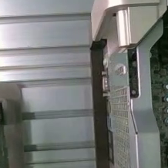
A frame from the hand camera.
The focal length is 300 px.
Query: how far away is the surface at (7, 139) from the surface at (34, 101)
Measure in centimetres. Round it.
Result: 6 centimetres
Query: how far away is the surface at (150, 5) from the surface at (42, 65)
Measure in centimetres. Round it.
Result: 19 centimetres
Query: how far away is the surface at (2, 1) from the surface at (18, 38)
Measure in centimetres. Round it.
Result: 5 centimetres
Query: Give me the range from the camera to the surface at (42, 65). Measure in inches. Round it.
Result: 15 inches
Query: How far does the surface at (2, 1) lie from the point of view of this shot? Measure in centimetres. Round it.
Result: 38 centimetres
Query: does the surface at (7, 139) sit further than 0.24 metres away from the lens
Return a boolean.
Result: true
